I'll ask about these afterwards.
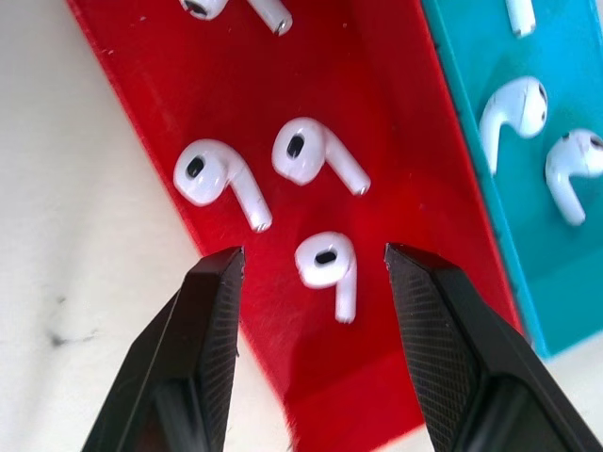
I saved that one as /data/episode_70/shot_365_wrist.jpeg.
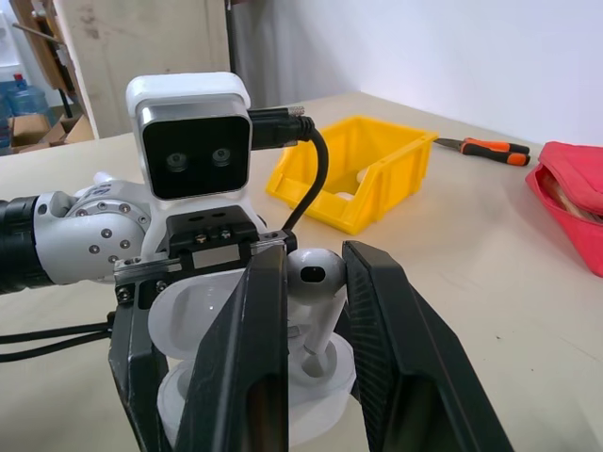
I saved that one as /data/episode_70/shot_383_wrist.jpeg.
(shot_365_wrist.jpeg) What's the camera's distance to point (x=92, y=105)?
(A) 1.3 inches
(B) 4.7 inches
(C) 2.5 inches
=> B
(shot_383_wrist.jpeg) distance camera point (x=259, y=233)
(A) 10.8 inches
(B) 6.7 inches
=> B
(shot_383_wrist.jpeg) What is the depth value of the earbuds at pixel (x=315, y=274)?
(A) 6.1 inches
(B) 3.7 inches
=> B
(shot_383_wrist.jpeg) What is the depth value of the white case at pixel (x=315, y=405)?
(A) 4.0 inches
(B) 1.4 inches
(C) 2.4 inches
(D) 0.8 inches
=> A
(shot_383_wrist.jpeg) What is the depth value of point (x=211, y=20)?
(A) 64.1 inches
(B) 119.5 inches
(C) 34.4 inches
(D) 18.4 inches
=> C
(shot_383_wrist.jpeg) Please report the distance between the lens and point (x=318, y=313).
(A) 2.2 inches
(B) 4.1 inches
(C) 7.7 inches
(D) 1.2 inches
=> B
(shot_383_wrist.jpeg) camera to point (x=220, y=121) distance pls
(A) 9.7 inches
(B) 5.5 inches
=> B
